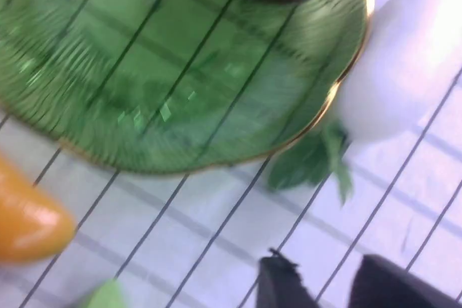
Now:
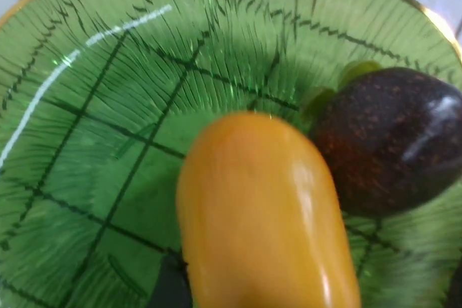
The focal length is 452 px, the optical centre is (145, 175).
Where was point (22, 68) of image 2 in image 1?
out of view
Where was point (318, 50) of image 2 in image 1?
out of view
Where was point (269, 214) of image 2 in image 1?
out of view
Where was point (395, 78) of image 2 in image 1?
out of view
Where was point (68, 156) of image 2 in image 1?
out of view
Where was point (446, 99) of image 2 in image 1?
out of view
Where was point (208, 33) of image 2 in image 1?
out of view
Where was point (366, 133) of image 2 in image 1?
out of view
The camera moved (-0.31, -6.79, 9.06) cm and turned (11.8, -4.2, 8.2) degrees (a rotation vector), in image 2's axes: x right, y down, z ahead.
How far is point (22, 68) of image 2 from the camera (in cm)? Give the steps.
Same point in image 1: out of view, so can't triangulate
Depth by eye ≈ 22.9 cm
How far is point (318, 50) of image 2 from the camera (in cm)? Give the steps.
Same point in image 1: out of view, so can't triangulate
Depth by eye ≈ 22.4 cm
